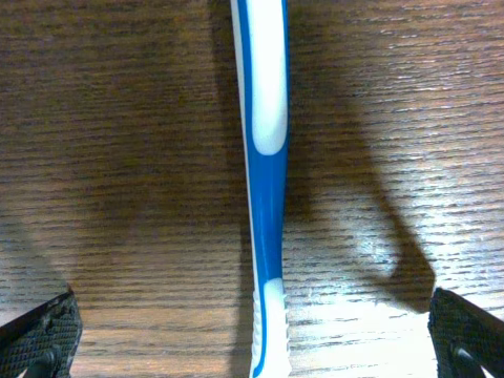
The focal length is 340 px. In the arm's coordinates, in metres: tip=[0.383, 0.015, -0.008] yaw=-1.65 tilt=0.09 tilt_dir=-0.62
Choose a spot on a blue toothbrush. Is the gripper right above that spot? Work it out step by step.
Blue toothbrush: at (263, 189)
Spot straight below the gripper: (241, 304)
Offset right in the picture ≈ 0.005 m
Offset up in the picture ≈ 0.040 m
Picture right, in the arm's axes = (cos(yaw), sin(yaw)) = (cos(-1.65), sin(-1.65)) = (-0.079, -0.997)
Picture up, in the arm's axes = (-sin(yaw), cos(yaw)) = (0.997, -0.079)
Move = offset right · picture right + offset up · picture up = 0.005 · (-0.079, -0.997) + 0.040 · (0.997, -0.079) = (0.039, -0.008) m
Target = tip + move = (0.383, 0.015) + (0.039, -0.008) = (0.422, 0.007) m
Length of the move = √(0.039² + (-0.008)²) = 0.040 m
Lined up (within 0.02 m)? 0.040 ≥ 0.02, so no
